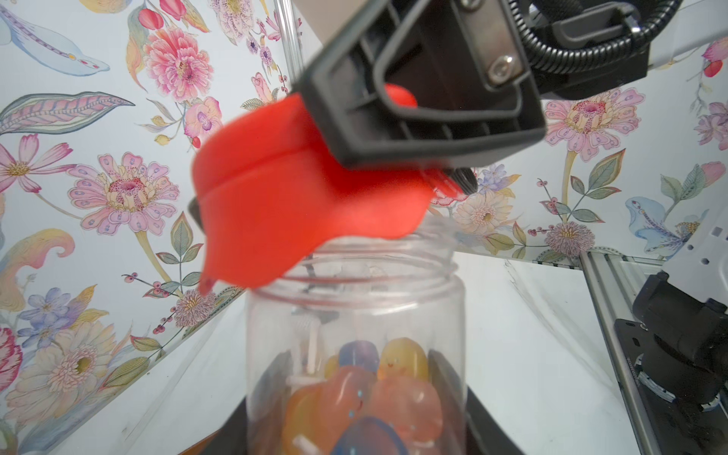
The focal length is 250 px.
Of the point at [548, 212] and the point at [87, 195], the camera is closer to the point at [87, 195].
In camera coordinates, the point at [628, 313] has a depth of 17.4 inches.
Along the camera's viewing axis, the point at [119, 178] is 17.5 inches out.
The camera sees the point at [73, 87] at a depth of 15.4 inches.
